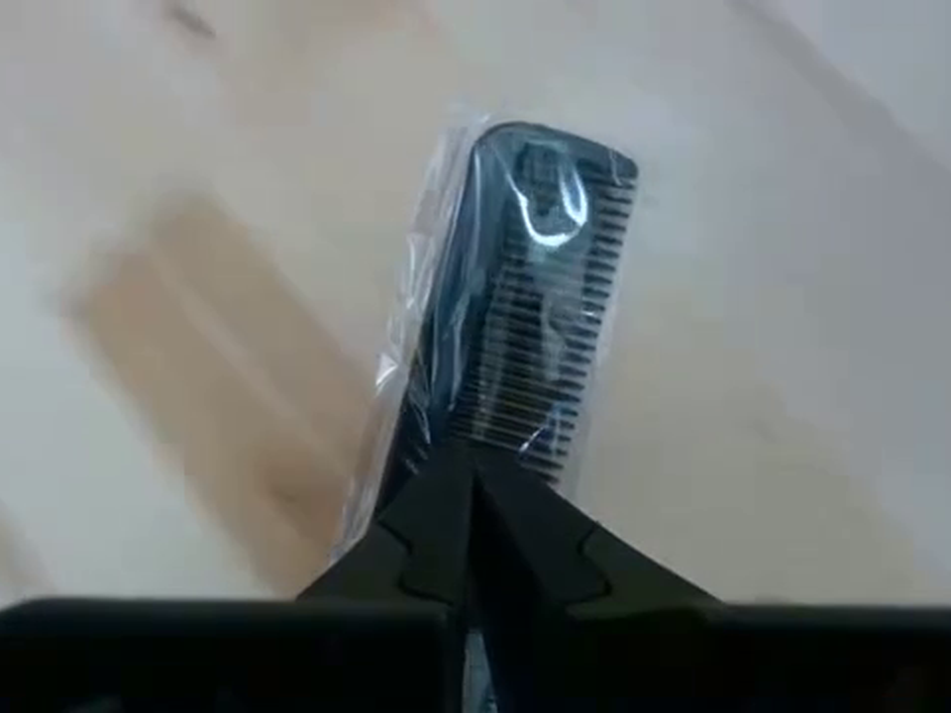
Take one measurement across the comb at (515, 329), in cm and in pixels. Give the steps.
True size: about 2.6 cm
Opposite edges: (429, 307), (596, 350)
Size in pixels = sqrt((596 - 429)^2 + (350 - 307)^2) = 172 px
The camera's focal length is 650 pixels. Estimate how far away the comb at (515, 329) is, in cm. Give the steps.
Distance from the camera = focal length * true size / size in pixels = 650 * 2.6 / 172 = 9.8 cm
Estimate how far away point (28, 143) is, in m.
0.107
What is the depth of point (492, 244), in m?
0.098
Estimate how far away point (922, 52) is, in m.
0.095
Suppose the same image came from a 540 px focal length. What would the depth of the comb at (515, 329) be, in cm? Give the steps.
Distance from the camera = focal length * true size / size in pixels = 540 * 2.6 / 172 = 8.2 cm
